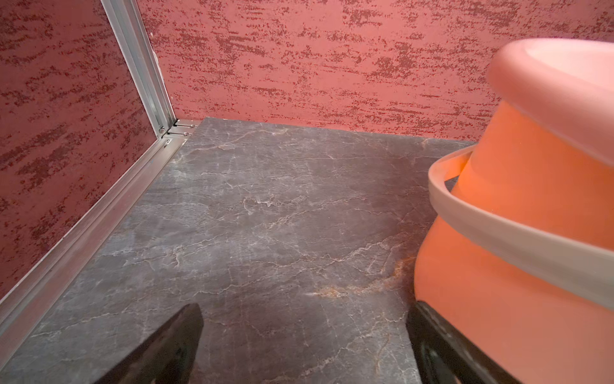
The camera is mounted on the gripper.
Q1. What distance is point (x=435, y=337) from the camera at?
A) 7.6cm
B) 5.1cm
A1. A

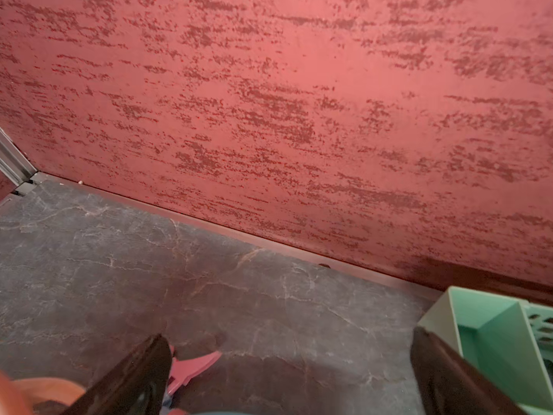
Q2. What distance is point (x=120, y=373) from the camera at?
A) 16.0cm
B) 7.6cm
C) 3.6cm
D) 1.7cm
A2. B

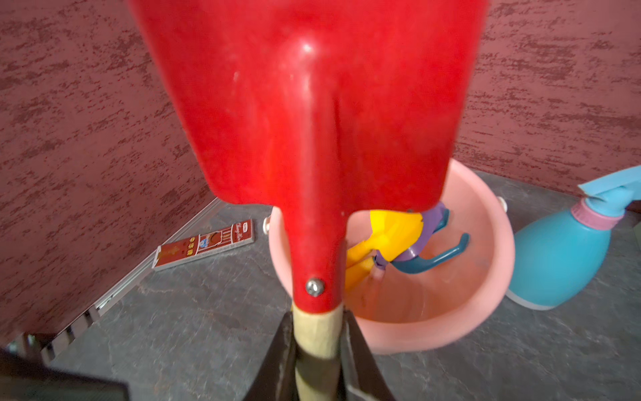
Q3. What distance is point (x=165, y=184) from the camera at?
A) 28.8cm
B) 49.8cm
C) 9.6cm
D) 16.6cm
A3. B

